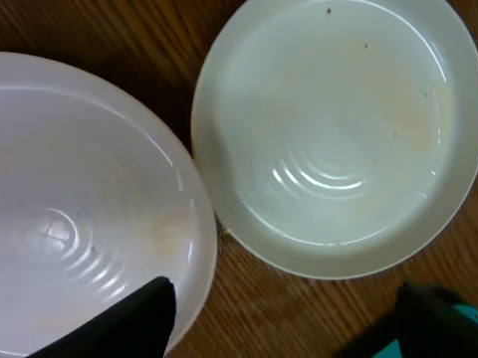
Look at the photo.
Gripper needs to go left or right to reach the white plate @ (65, 219)?
Left.
how far till the fingertips are even with the white plate @ (65, 219)
In millimeters, please.
Approx. 82 mm.
